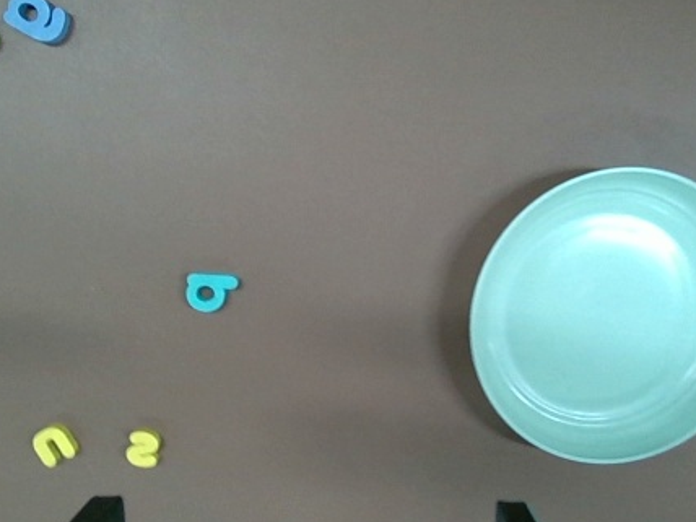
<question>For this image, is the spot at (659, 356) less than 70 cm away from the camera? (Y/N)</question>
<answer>Y.</answer>
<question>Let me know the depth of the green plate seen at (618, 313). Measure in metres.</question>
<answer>Depth: 0.423 m.</answer>
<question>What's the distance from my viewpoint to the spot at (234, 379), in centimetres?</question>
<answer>It's about 42.4 cm away.</answer>
